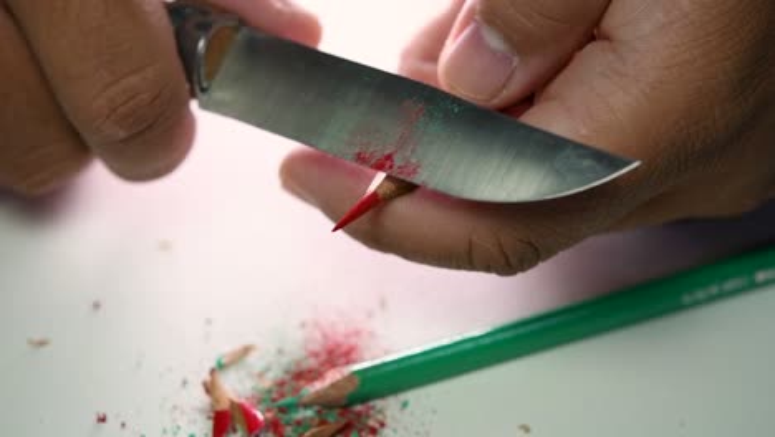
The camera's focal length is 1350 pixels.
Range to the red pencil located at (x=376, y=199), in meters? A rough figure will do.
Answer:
0.27 meters
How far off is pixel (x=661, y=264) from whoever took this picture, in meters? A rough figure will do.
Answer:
0.33 meters
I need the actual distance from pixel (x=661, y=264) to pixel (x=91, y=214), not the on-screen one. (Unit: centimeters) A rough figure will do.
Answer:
14 centimeters
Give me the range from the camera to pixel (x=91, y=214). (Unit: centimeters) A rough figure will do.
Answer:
34 centimeters
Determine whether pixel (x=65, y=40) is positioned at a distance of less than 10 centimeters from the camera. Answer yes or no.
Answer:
No
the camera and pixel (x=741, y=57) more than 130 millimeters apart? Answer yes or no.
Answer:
Yes
